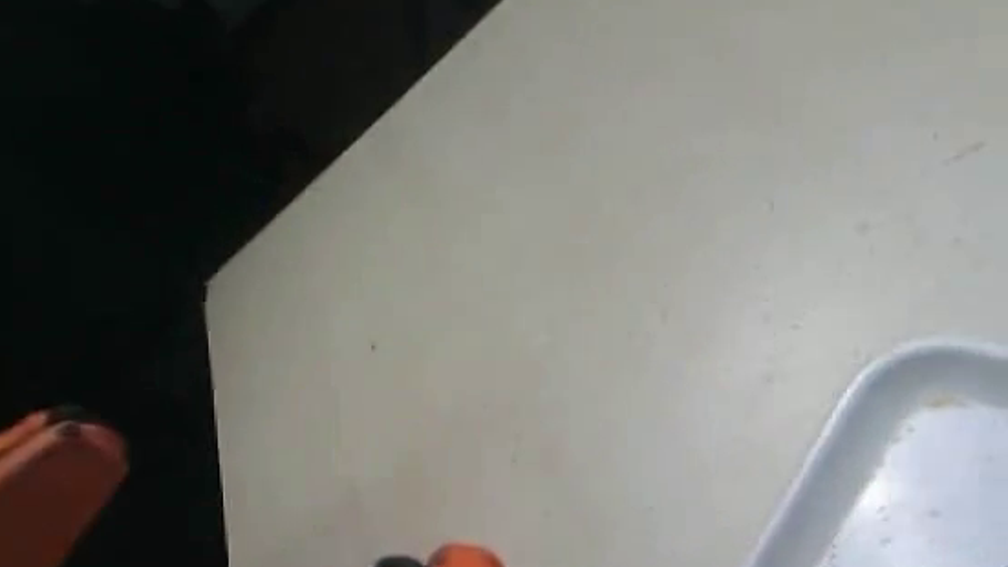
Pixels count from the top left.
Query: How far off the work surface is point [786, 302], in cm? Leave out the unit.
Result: 0.0
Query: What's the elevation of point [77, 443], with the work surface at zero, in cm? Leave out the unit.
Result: 17.6
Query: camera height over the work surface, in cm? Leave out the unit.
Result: 29.7
